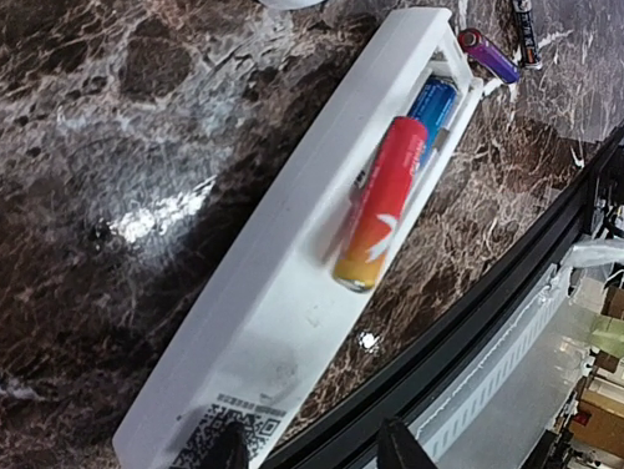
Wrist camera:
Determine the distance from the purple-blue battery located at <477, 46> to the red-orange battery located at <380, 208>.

9.2cm

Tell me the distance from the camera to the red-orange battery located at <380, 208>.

9.4cm

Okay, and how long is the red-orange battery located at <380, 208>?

4.2cm

